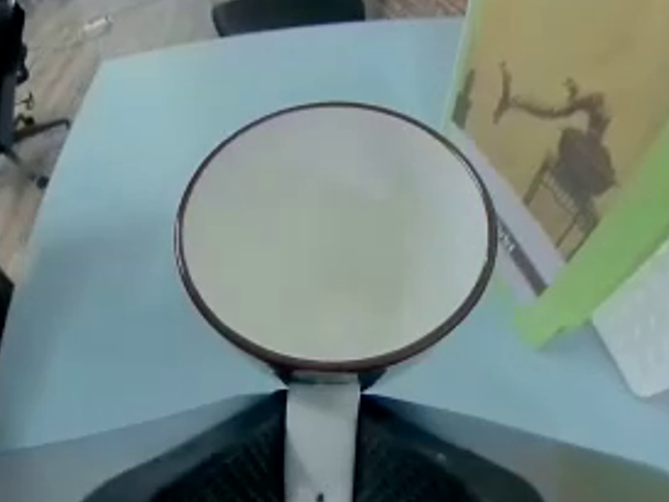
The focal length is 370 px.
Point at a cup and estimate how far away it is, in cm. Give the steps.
Position in the image: (334, 228)
Edge pixels: (180, 235), (491, 235)
Size in the image = 491 − 180 = 311 px
Real size ≈ 8.3 cm
Distance = focal length × real size ÷ size in the image = 370 × 8.3 ÷ 311 = 9.9 cm
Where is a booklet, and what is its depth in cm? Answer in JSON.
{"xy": [628, 72], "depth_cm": 11.1}
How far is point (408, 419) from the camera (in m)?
0.087
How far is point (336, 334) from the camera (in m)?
0.083
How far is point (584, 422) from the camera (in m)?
0.182
